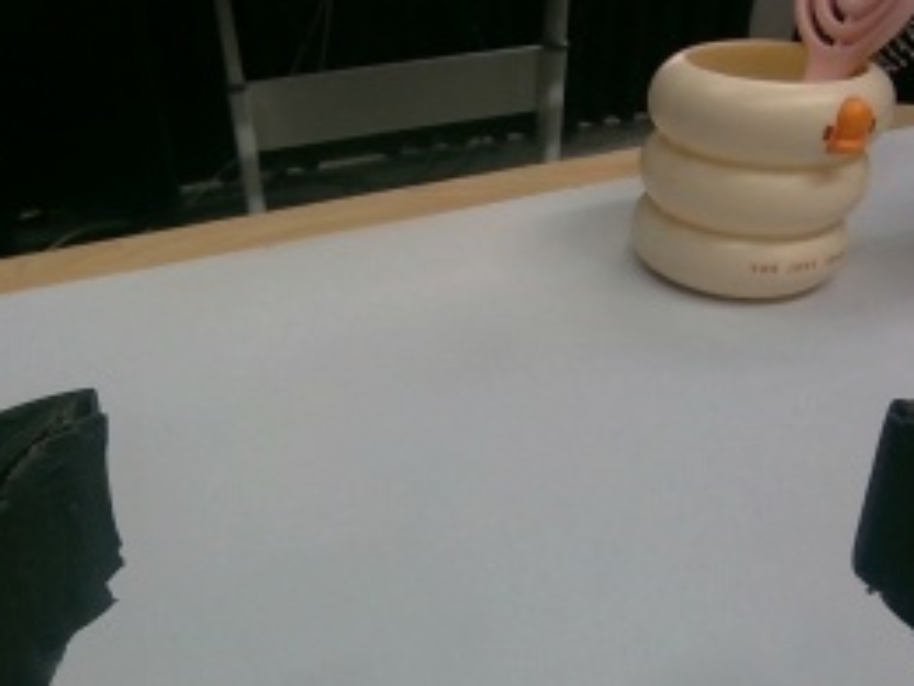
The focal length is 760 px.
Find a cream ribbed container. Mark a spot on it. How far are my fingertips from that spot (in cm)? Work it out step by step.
Where the fingertips would meet: pixel (482, 440), depth ≈ 11.2 cm
Cream ribbed container: pixel (754, 145), depth ≈ 31.2 cm
Forward = object depth − fingertip depth = 31.2 − 11.2 = 20.0 cm
Right of the fingertips ≈ 13.2 cm
Down from the fingertips ≈ -11.0 cm
Distance = √(forward² + right² + down²) = √(20.0² + 13.2² + (-11.0)²) = 26.4 cm
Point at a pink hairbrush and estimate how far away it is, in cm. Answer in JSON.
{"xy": [870, 19], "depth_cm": 31.1}
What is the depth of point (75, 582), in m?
0.079
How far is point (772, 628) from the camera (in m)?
0.211
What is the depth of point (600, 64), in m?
2.265
